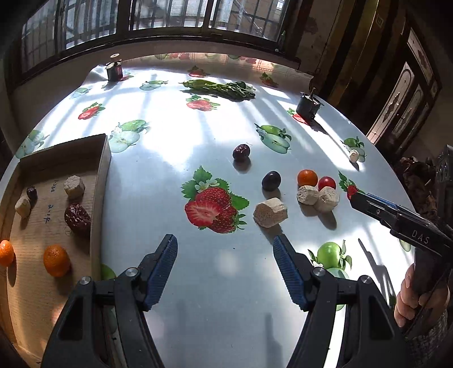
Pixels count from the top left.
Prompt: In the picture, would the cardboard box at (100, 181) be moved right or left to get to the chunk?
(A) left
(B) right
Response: (B) right

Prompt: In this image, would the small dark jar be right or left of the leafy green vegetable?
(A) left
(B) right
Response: (A) left

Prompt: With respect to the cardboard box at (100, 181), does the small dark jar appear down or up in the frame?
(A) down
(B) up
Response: (B) up

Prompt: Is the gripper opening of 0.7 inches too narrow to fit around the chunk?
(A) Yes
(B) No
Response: (A) Yes

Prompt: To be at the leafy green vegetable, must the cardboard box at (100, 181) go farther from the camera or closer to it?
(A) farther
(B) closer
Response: (A) farther

